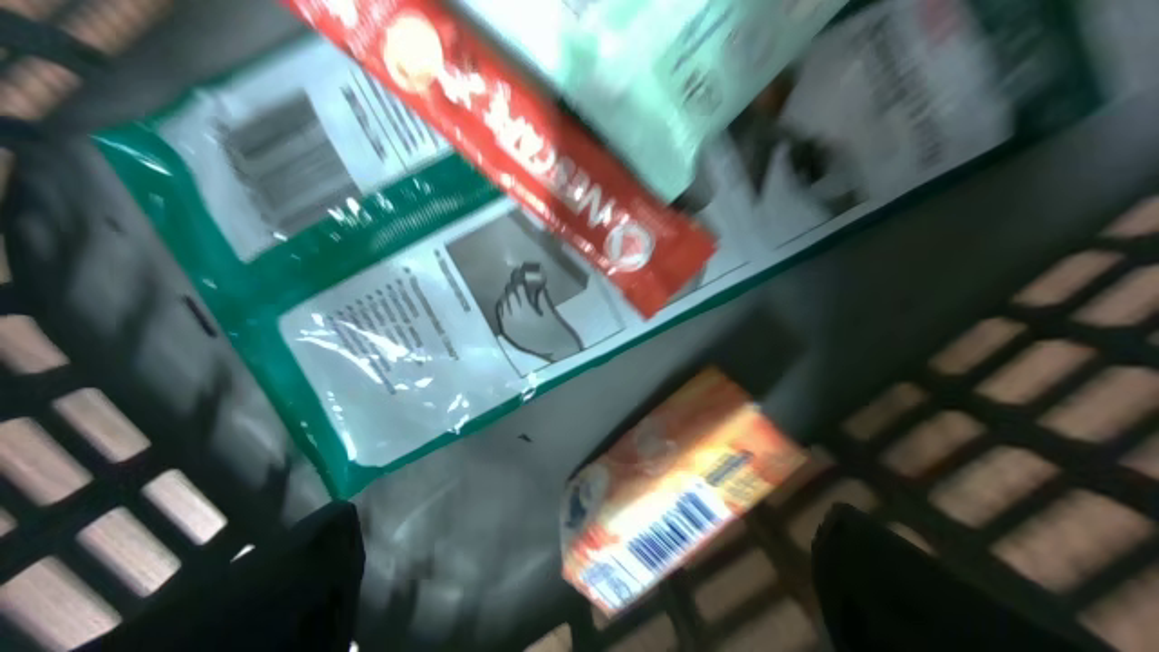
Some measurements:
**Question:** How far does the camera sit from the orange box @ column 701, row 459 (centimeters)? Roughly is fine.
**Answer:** 17 cm

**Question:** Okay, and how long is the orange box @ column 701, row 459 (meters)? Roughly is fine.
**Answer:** 0.07 m

